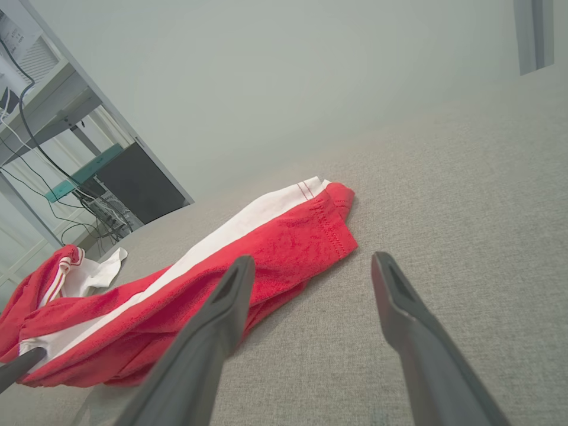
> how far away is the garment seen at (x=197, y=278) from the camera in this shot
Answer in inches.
Maybe 8.0 inches.
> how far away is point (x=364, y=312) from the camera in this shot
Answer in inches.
Maybe 7.1 inches.
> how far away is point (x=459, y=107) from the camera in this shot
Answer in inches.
Maybe 13.3 inches.
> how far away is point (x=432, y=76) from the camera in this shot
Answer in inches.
Maybe 24.1 inches.
